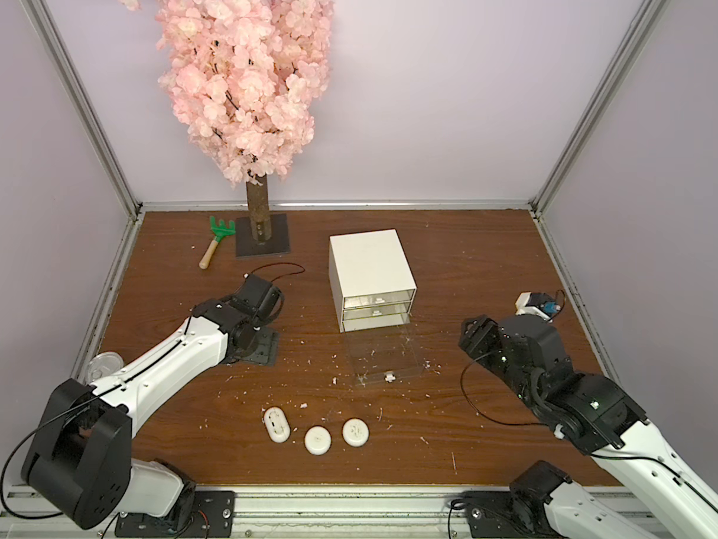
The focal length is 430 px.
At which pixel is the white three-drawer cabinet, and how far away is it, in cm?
(372, 280), 90.0 cm
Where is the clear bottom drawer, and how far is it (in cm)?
(376, 357), 93.9 cm
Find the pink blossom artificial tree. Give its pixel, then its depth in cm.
(247, 73), 67.1 cm
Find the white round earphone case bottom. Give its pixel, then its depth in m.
(318, 439), 0.815 m
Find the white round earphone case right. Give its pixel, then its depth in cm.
(356, 429), 81.9 cm
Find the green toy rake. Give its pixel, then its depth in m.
(220, 229), 1.179 m
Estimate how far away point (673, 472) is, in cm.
44.5
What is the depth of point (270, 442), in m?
0.823
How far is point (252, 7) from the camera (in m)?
0.631
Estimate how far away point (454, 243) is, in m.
1.152
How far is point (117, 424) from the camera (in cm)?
42.6
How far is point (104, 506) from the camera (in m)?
0.443
